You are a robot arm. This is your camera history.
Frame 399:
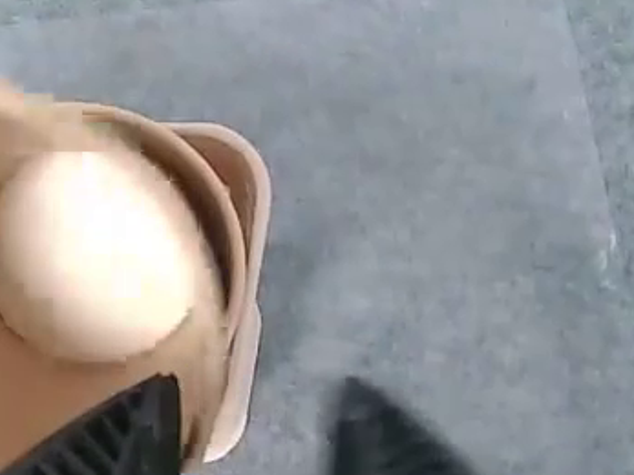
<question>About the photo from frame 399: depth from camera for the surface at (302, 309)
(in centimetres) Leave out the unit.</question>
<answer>34.2</answer>
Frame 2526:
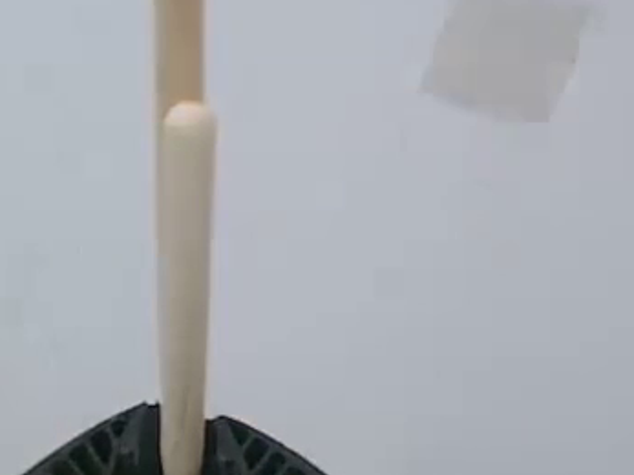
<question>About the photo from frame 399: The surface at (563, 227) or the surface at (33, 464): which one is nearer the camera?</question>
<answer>surface at (33, 464)</answer>
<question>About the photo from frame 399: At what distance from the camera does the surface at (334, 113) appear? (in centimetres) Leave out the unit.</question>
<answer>36.9</answer>
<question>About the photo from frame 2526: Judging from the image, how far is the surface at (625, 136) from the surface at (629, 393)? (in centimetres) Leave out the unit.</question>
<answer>11.7</answer>
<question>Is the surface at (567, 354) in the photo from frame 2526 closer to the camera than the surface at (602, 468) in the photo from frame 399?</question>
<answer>No</answer>
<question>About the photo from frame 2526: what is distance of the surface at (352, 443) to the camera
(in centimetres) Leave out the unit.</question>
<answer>40.7</answer>
